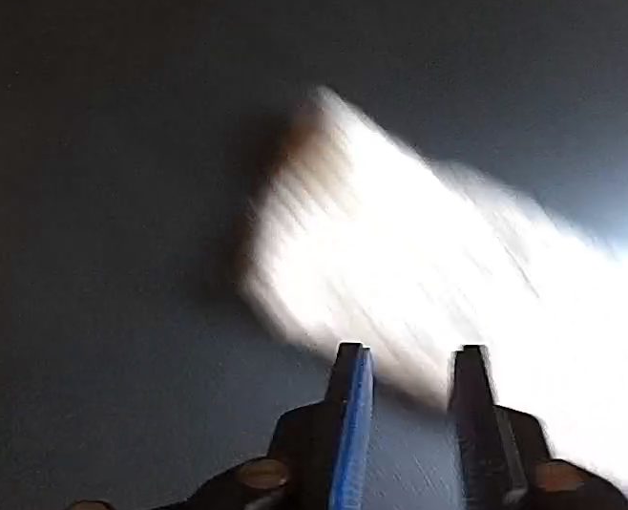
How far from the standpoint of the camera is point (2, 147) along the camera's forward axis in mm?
176

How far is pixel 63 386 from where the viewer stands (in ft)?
0.555

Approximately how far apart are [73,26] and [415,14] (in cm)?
16.0

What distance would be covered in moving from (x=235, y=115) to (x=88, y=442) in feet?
0.414

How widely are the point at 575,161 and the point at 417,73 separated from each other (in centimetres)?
10.4

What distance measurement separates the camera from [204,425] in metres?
0.184

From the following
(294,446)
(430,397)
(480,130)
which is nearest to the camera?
(294,446)

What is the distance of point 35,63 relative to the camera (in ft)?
0.609

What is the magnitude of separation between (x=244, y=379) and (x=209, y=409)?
1.6 cm

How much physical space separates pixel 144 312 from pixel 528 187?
0.185m

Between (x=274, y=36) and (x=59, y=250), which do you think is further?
(x=274, y=36)

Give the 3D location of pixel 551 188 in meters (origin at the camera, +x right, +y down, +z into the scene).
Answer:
(0.118, -0.032, 0.276)

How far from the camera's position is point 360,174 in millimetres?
224

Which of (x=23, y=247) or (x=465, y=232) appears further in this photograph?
(x=465, y=232)

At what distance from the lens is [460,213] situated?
24.1 centimetres

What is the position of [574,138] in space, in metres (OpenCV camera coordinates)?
(0.141, -0.063, 0.293)

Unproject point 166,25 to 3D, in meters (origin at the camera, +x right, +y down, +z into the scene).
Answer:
(-0.059, -0.086, 0.210)

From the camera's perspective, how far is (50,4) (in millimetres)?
191

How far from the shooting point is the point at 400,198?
229mm

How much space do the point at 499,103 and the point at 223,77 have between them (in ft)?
0.460

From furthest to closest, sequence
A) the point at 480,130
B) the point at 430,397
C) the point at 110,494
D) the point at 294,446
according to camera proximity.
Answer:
the point at 480,130 > the point at 430,397 > the point at 110,494 > the point at 294,446

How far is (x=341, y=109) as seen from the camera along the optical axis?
234 mm

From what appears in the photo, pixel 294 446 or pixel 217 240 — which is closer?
pixel 294 446
